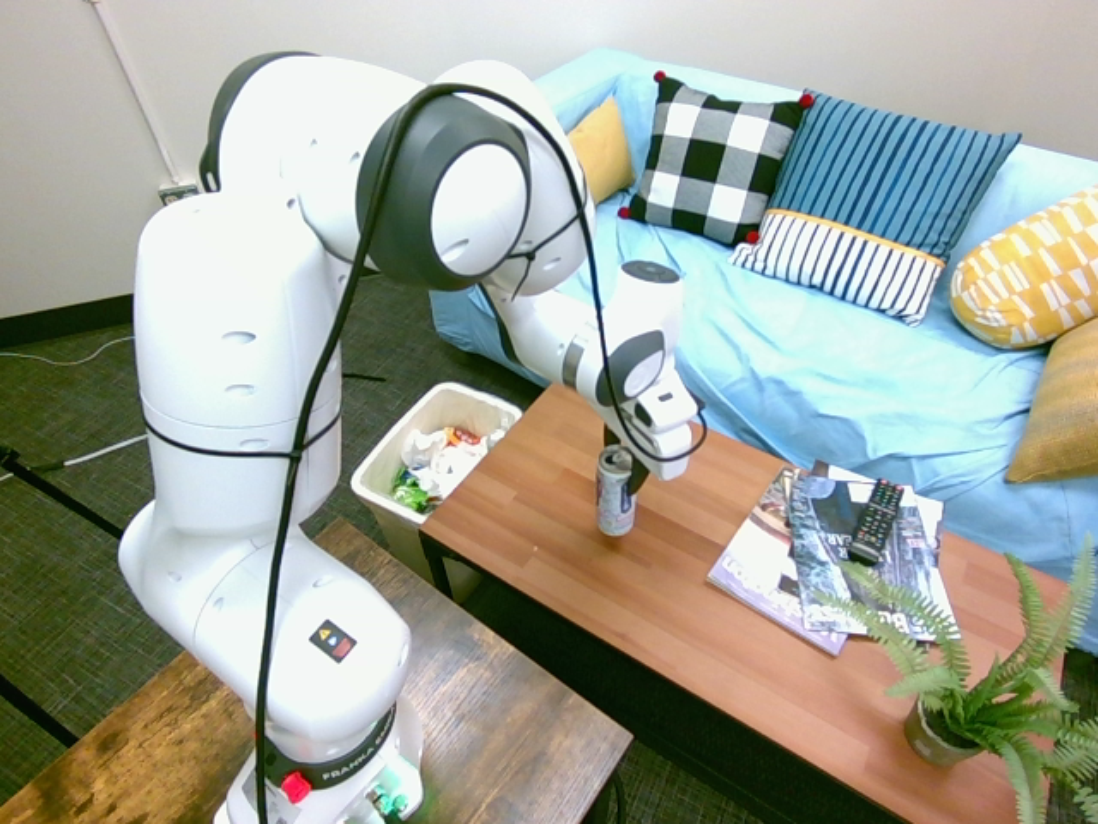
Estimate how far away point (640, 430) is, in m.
0.874
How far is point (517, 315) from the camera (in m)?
0.734
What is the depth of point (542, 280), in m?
0.545
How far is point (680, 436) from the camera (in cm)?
83.0
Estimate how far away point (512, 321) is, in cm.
74.4
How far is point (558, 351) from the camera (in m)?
0.742
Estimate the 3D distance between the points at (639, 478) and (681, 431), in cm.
13.0
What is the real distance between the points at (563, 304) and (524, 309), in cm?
5.1
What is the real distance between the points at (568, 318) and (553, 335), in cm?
2.5
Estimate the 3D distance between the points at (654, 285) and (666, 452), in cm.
20.7
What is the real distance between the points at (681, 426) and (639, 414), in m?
0.055
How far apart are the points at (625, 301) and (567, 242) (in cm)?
23.1
